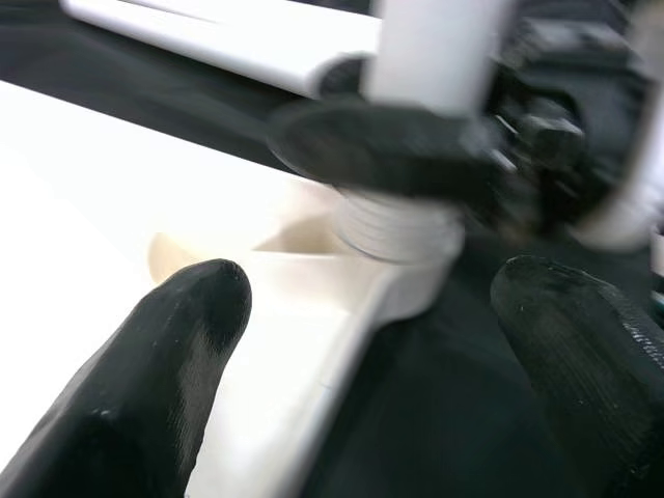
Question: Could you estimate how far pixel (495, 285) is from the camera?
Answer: It's roughly 99 millimetres from the lens.

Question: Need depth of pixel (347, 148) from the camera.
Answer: Estimated at 104 millimetres.

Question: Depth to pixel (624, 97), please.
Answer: The camera is 107 millimetres from pixel (624, 97).

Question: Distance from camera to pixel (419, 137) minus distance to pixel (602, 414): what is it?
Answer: By about 37 millimetres.

